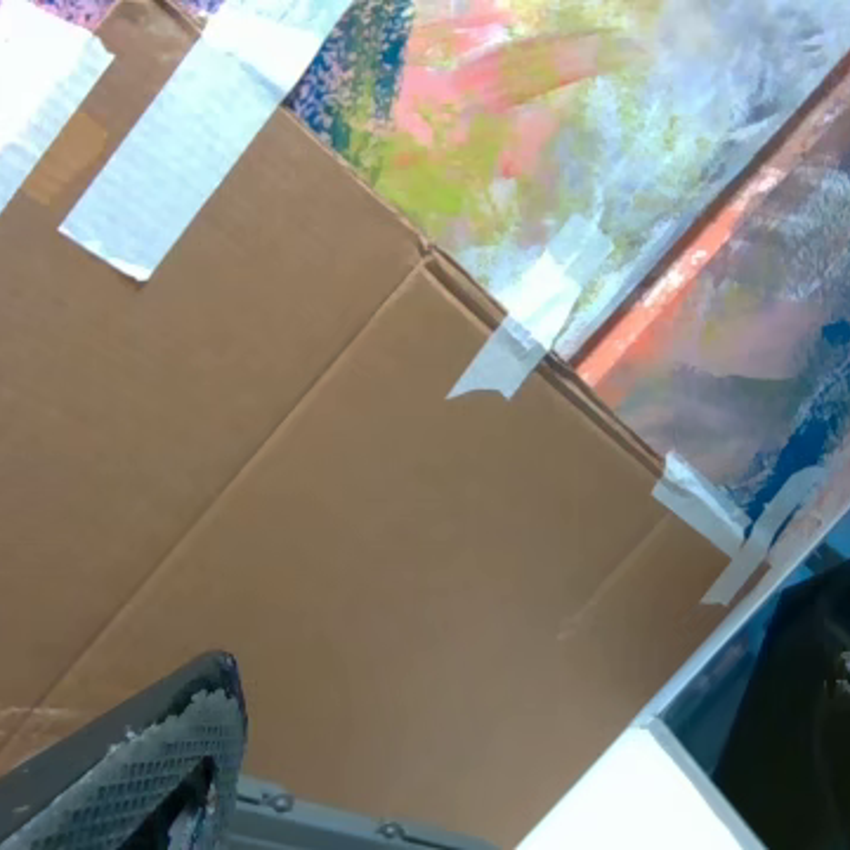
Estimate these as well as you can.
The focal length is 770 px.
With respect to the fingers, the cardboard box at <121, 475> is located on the left.
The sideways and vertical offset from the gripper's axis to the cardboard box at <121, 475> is 246mm left and 159mm down.
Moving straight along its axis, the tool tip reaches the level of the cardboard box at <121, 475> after 330mm.
